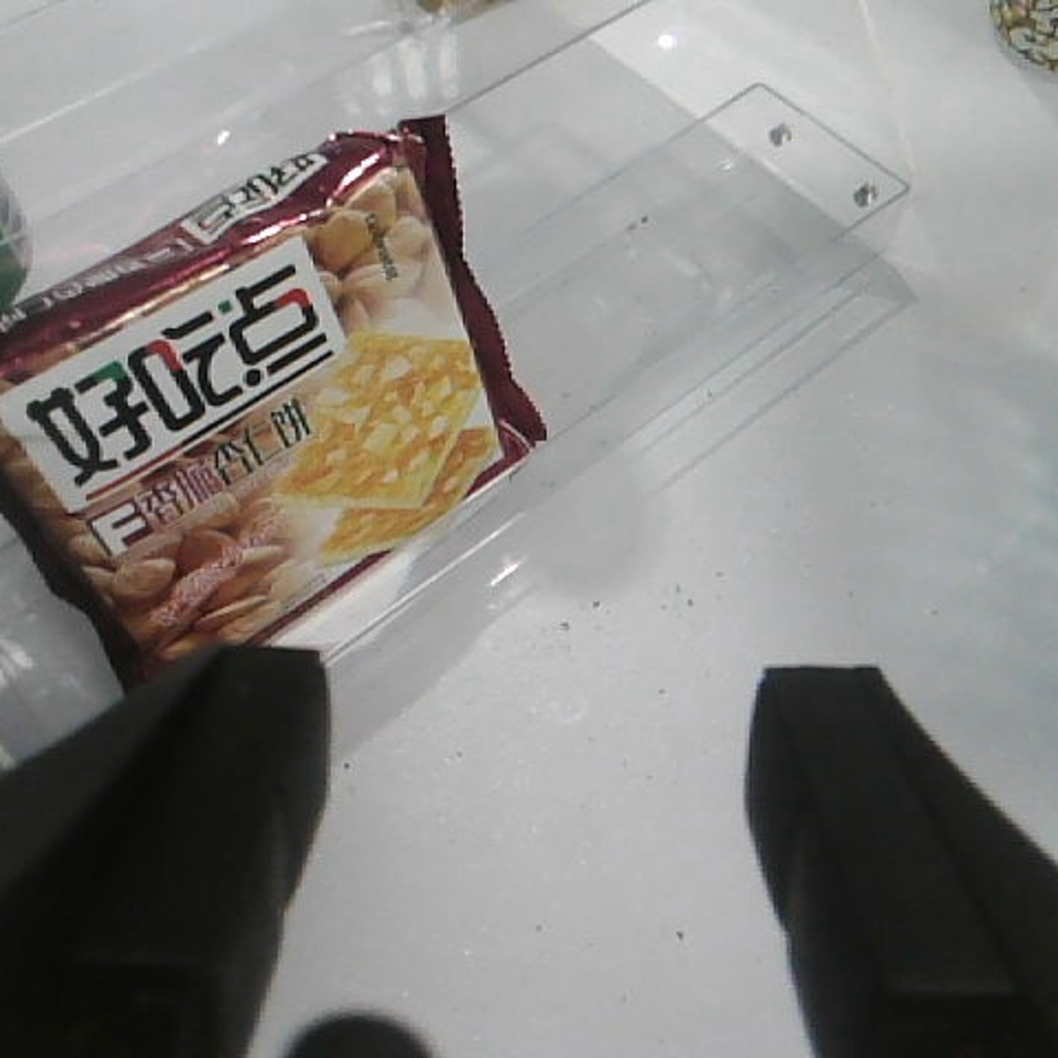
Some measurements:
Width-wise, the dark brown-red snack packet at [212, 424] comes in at 5.3 inches.
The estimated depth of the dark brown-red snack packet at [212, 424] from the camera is 10.6 inches.
